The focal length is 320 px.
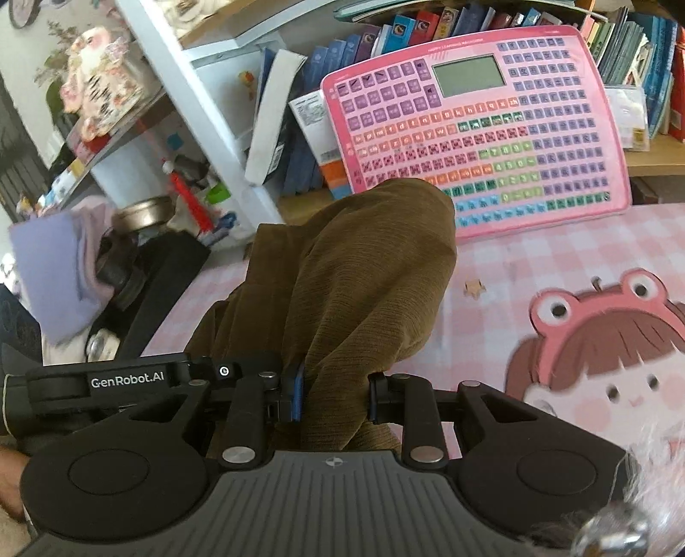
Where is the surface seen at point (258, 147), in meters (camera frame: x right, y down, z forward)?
(-0.083, -0.159, 0.338)

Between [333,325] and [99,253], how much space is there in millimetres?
492

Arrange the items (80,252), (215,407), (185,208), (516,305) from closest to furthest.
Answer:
(215,407) → (516,305) → (80,252) → (185,208)

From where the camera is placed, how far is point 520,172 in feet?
0.867

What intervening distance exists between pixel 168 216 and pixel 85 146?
25.9 centimetres

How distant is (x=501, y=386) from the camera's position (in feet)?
0.627

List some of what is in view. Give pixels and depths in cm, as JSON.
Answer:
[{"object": "pink toy keyboard tablet", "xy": [480, 129], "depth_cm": 26.5}]

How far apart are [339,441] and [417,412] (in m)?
0.051

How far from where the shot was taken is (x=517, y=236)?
11.13 inches

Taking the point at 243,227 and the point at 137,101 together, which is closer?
the point at 137,101

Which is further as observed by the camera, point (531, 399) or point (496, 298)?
point (496, 298)

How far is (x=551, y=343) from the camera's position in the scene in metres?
0.193

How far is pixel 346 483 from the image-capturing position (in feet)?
0.161

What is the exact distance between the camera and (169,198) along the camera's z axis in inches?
22.92

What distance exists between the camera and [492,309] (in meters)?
0.241

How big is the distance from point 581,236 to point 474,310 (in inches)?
5.76

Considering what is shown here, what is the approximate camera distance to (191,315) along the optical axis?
17.48 inches

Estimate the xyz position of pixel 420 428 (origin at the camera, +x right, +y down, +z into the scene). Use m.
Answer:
(0.021, 0.033, 0.066)
